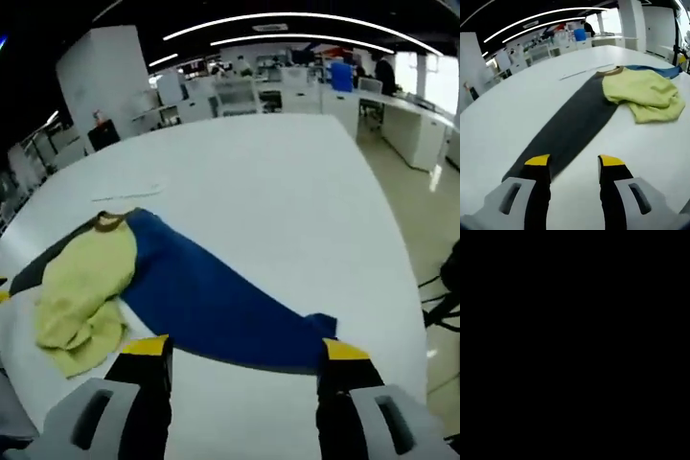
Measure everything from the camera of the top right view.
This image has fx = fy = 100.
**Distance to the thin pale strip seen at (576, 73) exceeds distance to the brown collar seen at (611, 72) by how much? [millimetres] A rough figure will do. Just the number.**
61

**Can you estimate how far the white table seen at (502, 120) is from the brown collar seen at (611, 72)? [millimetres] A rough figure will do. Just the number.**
462

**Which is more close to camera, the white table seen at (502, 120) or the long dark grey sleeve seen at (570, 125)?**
long dark grey sleeve

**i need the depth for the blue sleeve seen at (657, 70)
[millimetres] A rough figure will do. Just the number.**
338

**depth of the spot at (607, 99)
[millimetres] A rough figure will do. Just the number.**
264

